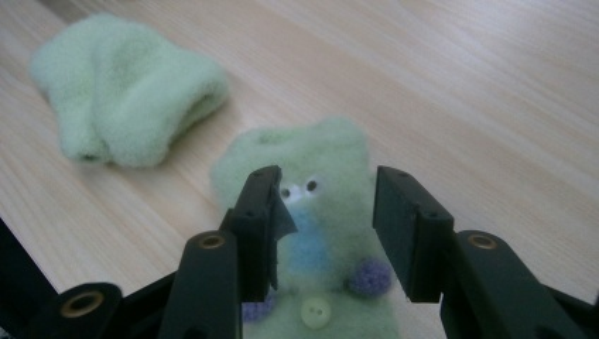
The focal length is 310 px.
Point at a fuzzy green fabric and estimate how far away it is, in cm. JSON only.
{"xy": [130, 88], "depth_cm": 15.6}
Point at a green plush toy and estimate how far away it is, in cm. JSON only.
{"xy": [329, 302], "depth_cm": 12.1}
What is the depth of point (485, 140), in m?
0.156
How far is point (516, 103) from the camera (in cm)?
16.4
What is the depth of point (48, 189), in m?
0.157
